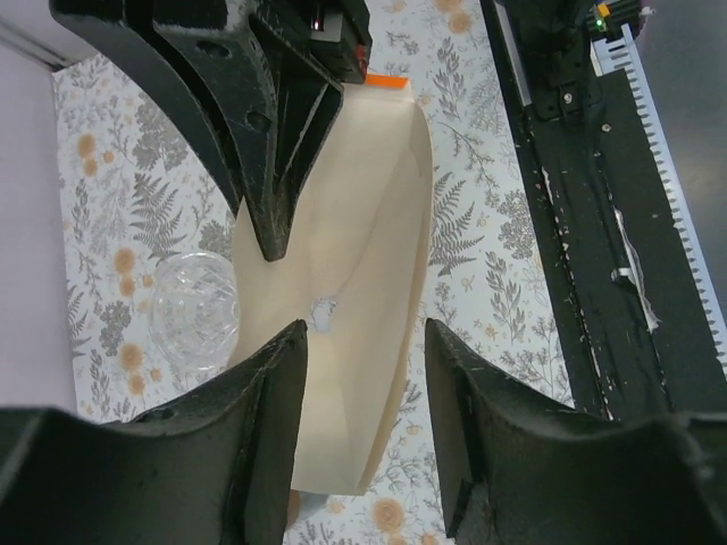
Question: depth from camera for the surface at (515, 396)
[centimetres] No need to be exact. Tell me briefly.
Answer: Roughly 8cm.

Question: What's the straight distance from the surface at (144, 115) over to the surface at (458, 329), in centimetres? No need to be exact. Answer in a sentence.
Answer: I'd say 58cm.

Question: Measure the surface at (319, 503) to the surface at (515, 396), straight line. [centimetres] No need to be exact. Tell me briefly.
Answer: Somewhere around 55cm.

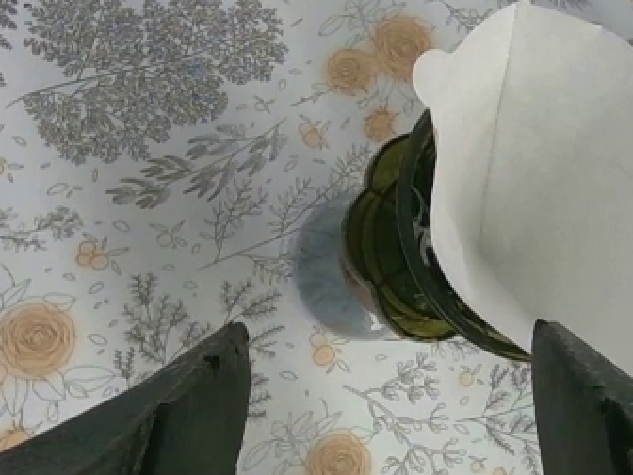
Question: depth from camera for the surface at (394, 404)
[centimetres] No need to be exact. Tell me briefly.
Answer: Roughly 45cm.

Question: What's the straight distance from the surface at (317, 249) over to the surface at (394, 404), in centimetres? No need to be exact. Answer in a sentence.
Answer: I'd say 11cm.

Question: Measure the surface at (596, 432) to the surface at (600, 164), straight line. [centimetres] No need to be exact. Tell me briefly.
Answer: Somewhere around 15cm.

